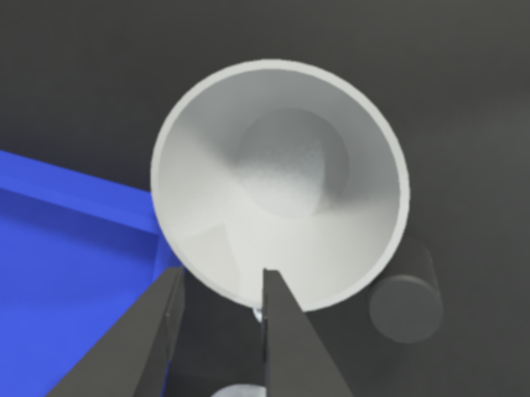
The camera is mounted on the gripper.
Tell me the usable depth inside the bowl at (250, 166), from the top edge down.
roughly 4 centimetres
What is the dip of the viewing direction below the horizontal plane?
roughly 68 deg
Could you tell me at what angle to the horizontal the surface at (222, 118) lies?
roughly 65 deg
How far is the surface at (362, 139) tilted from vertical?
roughly 25 deg
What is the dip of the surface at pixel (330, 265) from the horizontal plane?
roughly 65 deg
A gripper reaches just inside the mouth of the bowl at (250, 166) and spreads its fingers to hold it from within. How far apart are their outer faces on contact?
roughly 9 centimetres
